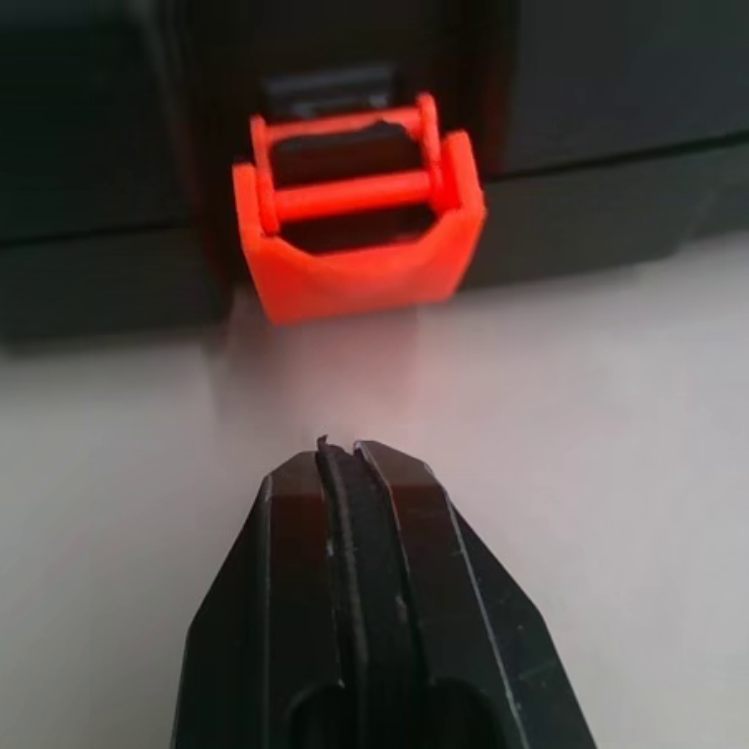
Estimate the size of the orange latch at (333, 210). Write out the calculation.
Actual size ~ 2.8 cm
Endpoints: (238, 224), (480, 190)
Size in the image = sqrt((480 - 238)**2 + (224 - 190)**2) = 244 px
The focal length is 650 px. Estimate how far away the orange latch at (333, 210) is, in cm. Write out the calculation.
Depth = focal length * actual size / size in the image = 650 * 2.8 / 244 = 7.5 cm
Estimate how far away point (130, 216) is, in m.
0.085
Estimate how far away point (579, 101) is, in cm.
7.9
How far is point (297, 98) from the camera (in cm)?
8.1
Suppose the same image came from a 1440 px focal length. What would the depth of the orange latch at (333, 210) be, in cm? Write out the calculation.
Depth = focal length * actual size / size in the image = 1440 * 2.8 / 244 = 16.5 cm
